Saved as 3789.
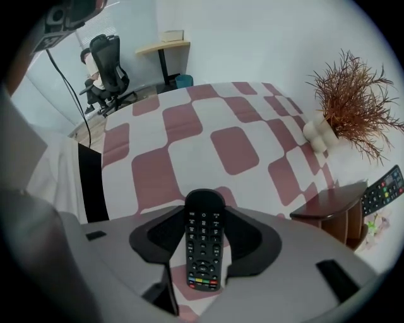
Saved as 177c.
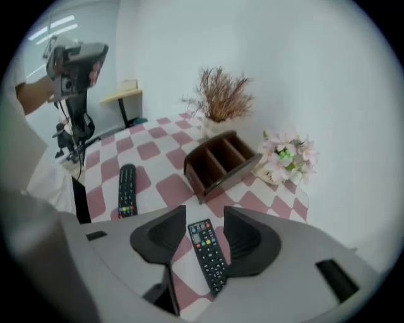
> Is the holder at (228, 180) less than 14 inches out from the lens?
yes
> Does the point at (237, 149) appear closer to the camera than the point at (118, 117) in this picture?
yes
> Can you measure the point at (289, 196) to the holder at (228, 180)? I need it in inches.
about 12.1 inches
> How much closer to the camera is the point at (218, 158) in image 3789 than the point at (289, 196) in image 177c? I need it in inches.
4.8 inches
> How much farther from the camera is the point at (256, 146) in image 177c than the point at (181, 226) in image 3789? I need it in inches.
11.2 inches
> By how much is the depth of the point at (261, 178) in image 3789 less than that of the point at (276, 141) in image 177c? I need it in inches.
2.7 inches
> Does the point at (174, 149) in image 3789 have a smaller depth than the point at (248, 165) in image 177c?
yes
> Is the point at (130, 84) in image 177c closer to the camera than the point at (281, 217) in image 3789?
no
